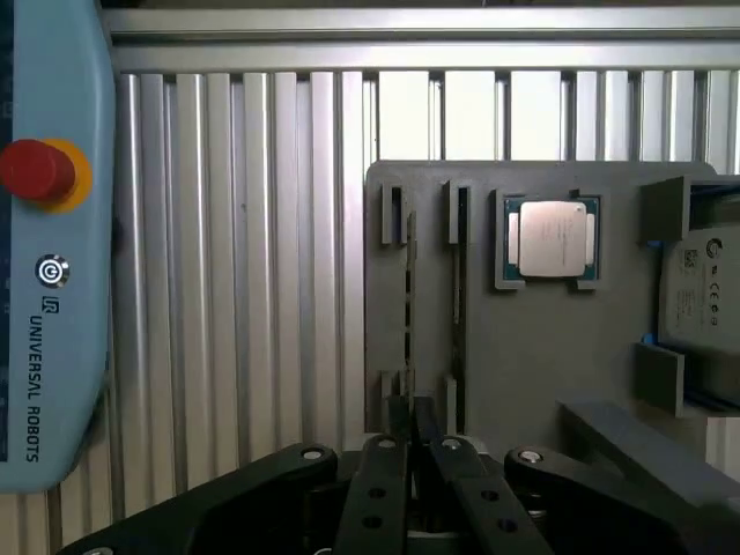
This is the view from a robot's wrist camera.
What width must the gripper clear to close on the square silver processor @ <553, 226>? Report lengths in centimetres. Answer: 3.8 cm
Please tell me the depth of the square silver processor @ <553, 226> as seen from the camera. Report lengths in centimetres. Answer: 25.2 cm
